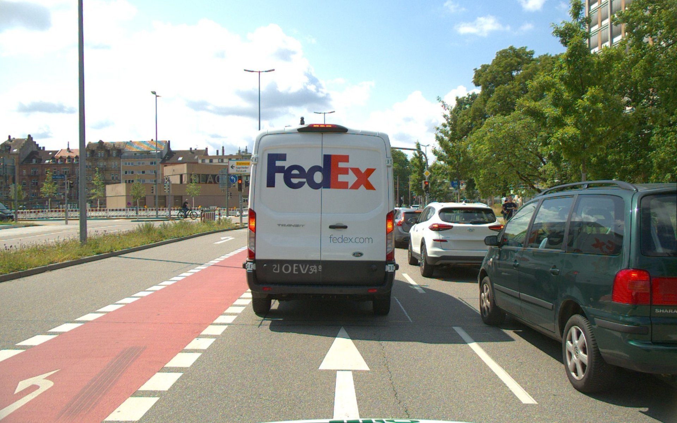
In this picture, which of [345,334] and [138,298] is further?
[138,298]

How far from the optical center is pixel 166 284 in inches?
433

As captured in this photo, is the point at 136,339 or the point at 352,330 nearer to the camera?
the point at 136,339

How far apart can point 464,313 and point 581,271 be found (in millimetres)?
3592

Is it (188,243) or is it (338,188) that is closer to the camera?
(338,188)

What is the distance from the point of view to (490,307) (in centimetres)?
762

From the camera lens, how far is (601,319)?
176 inches

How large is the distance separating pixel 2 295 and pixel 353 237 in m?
6.24

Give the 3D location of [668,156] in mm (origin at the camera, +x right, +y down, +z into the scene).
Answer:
(12735, -1933, 22332)

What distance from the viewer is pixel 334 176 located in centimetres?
730

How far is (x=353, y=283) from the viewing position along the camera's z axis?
23.7 feet

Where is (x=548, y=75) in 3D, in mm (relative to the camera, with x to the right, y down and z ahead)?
(4350, -2686, 12116)

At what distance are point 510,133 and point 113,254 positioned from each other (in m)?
27.4

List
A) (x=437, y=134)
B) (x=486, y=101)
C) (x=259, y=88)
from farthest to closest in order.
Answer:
1. (x=486, y=101)
2. (x=259, y=88)
3. (x=437, y=134)

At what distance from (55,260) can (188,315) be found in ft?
24.0

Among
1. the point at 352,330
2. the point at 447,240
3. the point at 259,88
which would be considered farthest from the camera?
the point at 259,88

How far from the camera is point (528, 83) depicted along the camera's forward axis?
39.7 ft

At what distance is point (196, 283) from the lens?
439 inches

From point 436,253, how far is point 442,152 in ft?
49.8

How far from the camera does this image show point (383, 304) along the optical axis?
8.02m

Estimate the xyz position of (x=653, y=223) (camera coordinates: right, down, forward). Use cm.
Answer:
(328, 16, 604)

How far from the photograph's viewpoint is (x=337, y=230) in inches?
286

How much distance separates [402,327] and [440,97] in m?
21.5
